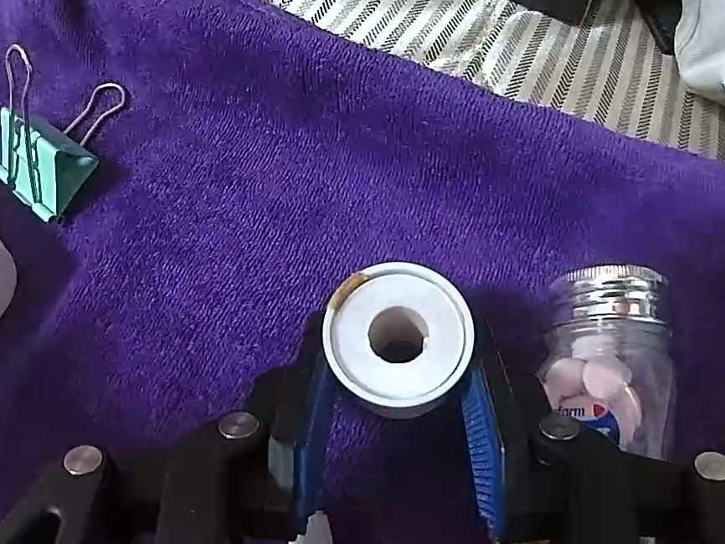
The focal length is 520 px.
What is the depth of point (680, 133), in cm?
16.5
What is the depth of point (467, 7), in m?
0.19
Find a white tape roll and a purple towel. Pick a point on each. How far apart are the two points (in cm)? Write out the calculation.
White tape roll: pixel (399, 336), depth ≈ 10.7 cm
Purple towel: pixel (274, 159), depth ≈ 14.9 cm
Gap across the image ≈ 5.5 cm
Depth gap = 14.9 - 10.7 = 4.2 cm
Straight-line distance = √(gap across the image² + depth gap²) = √(5.5² + 4.2²) = 6.9 cm
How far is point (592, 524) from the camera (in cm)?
5.6
